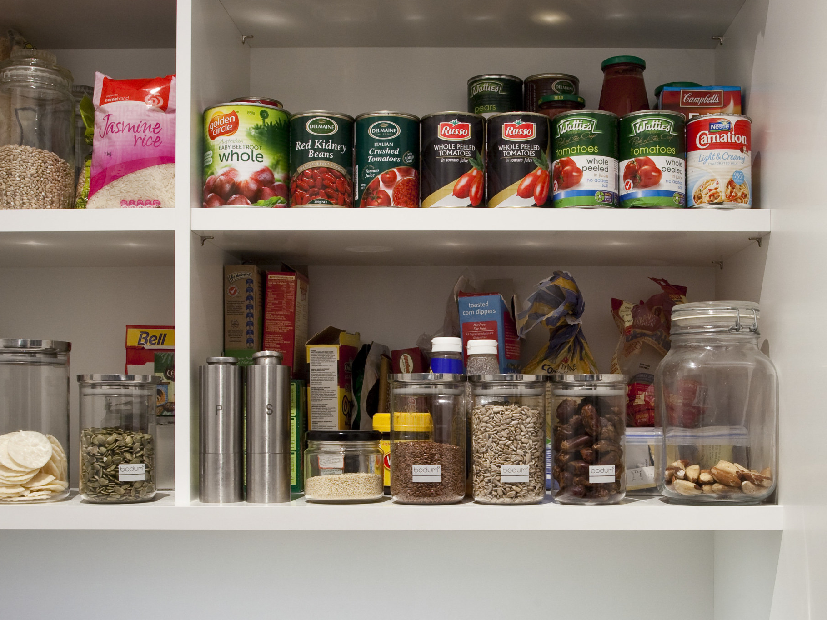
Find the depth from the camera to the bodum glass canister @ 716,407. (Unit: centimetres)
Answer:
133.2 centimetres
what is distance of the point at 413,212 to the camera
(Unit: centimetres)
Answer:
131.7 centimetres
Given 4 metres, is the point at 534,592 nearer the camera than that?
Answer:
yes
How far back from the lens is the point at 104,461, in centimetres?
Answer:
131.7 centimetres
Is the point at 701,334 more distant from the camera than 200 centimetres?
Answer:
no
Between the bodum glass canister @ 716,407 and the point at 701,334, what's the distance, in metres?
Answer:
0.087 metres
